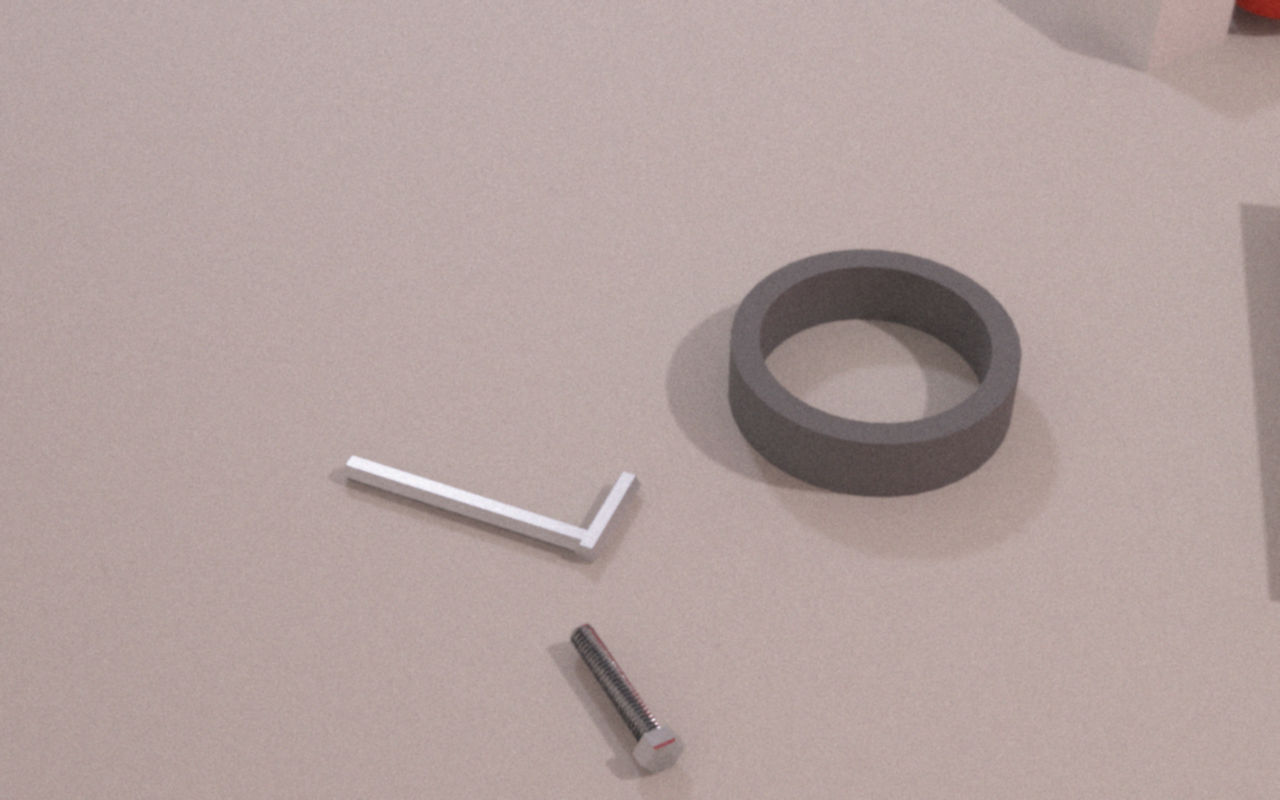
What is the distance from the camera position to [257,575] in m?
0.63

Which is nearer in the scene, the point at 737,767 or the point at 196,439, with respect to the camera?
the point at 737,767

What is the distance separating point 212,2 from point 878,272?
32.8cm

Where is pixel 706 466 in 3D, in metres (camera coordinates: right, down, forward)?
(0.021, 0.021, 0.660)

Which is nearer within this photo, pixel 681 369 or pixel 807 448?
pixel 807 448

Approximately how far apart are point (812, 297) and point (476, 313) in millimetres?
117

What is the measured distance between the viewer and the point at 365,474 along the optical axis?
649 mm

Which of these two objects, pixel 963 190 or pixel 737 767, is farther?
pixel 963 190

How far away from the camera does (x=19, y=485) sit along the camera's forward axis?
65.3 cm

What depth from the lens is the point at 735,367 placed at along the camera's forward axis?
661 mm

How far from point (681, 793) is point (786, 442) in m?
0.13

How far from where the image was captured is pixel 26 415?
676 mm

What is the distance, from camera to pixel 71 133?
78.9 centimetres

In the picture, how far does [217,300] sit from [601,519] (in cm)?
17.6

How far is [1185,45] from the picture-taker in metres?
0.82

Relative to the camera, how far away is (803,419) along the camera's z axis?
2.106ft

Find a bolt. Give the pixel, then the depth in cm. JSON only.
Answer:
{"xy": [628, 703], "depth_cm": 57.9}

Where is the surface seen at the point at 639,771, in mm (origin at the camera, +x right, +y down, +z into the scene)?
(0, 104, 574)
